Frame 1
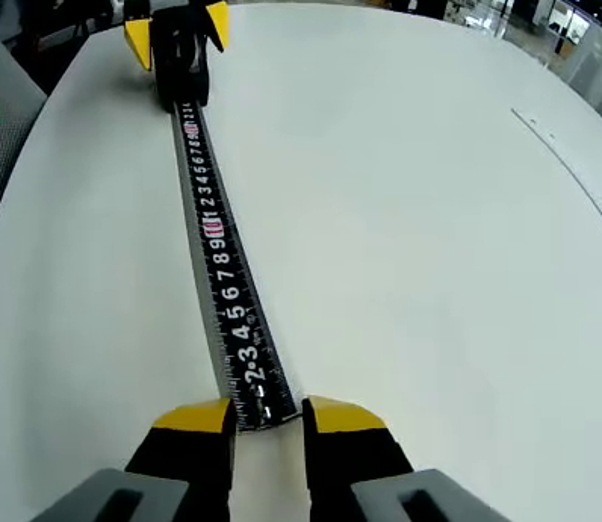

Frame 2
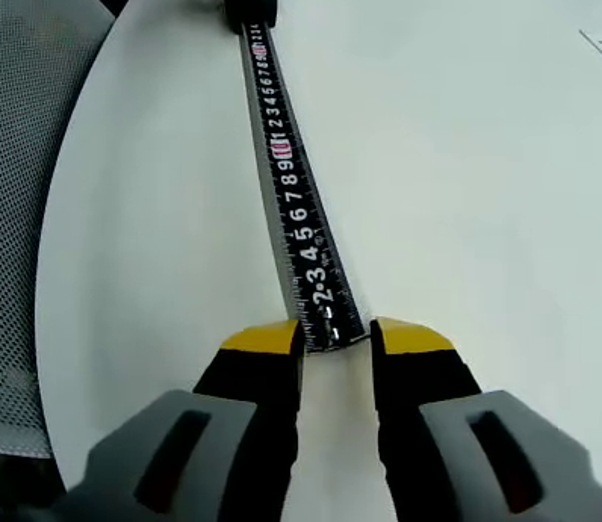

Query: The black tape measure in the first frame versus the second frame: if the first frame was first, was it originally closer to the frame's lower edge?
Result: yes
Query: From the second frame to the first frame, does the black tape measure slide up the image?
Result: no
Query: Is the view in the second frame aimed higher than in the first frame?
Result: no
